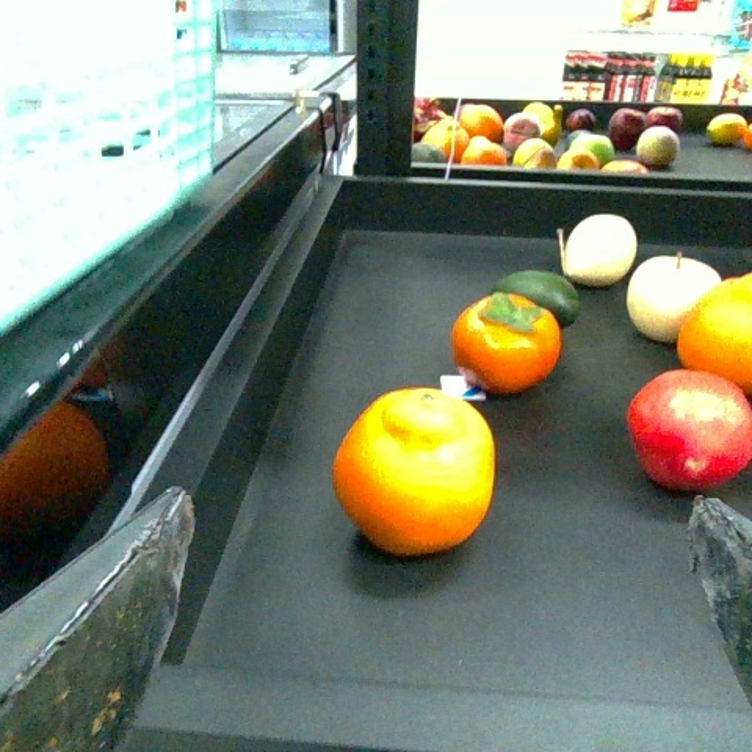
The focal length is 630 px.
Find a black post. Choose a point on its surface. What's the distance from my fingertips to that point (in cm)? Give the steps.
Where the fingertips would meet: at (438, 514), depth ~ 10.2 cm
Black post: at (387, 22), depth ~ 79.0 cm
Ahead = object depth - fingertip depth = 79.0 - 10.2 = 68.8 cm
Right of the fingertips ~ -0.4 cm
Down from the fingertips ~ -48.0 cm
Distance = sqrt(ahead**2 + right**2 + down**2) = sqrt(68.8**2 + (-0.4)**2 + (-48.0)**2) = 83.9 cm
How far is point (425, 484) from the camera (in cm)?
34.9
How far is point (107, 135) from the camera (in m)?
0.282
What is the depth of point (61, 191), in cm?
25.3
